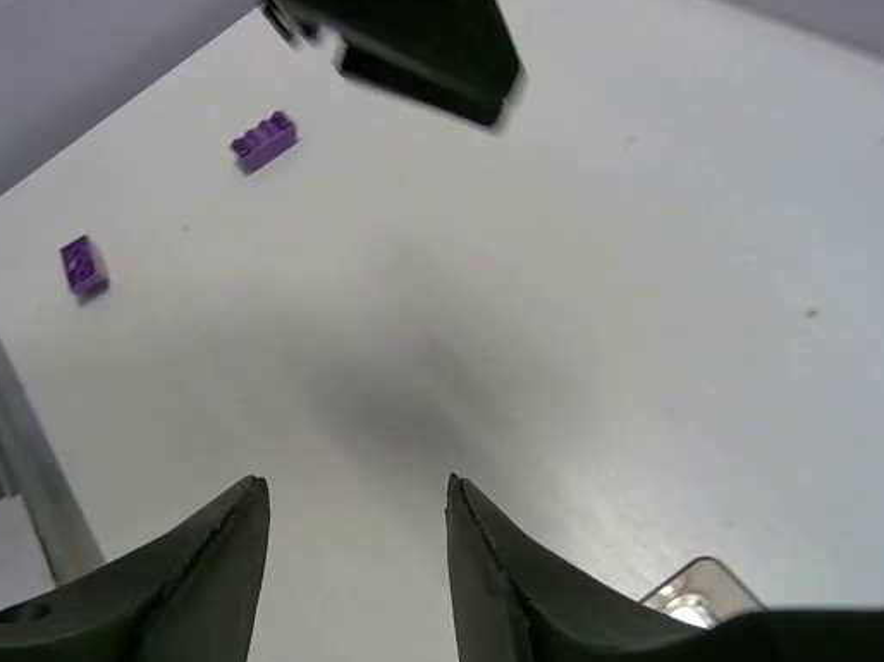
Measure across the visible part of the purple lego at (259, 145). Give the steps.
Real span ≈ 6.3 cm
Edges: (239, 159), (293, 122)
Span in pixels = √((293 − 239)² + (159 − 122)²) = 65 px
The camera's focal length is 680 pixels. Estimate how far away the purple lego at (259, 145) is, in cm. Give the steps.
Depth = focal length × real span ÷ span in pixels = 680 × 6.3 ÷ 65 = 65.9 cm
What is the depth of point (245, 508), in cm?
12.5
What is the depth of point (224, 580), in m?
0.108
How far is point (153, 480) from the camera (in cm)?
52.0
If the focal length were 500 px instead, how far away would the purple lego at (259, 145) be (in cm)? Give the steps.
Depth = focal length × real span ÷ span in pixels = 500 × 6.3 ÷ 65 = 48.5 cm
